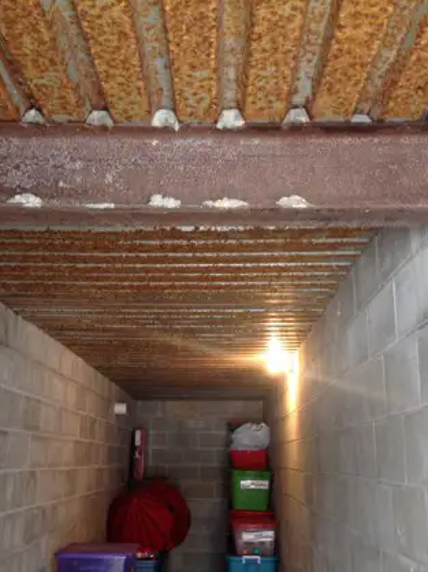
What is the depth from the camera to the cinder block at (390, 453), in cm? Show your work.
Opposite edges: (389, 415), (391, 481)
Physical size across the line of sight ≈ 22.3 cm
Size in pixels = sqrt((391 - 389)^2 + (481 - 415)^2) = 66 px
Focal length ≈ 660 px
Depth = focal length * physical size / size in pixels = 660 * 22.3 / 66 = 223.0 cm
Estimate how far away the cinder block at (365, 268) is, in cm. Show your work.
Opposite edges: (376, 235), (356, 309)
Physical size across the line of sight ≈ 29.6 cm
Size in pixels = sqrt((376 - 356)^2 + (309 - 235)^2) = 77 px
Depth = focal length * physical size / size in pixels = 660 * 29.6 / 77 = 253.7 cm
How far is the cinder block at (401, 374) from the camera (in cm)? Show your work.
Opposite edges: (400, 341), (402, 408)
Physical size across the line of sight ≈ 21.5 cm
Size in pixels = sqrt((402 - 400)^2 + (408 - 341)^2) = 67 px
Depth = focal length * physical size / size in pixels = 660 * 21.5 / 67 = 211.8 cm
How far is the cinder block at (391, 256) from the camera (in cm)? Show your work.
Opposite edges: (381, 230), (383, 281)
Physical size across the line of sight ≈ 16.8 cm
Size in pixels = sqrt((383 - 381)^2 + (281 - 230)^2) = 51 px
Depth = focal length * physical size / size in pixels = 660 * 16.8 / 51 = 217.4 cm
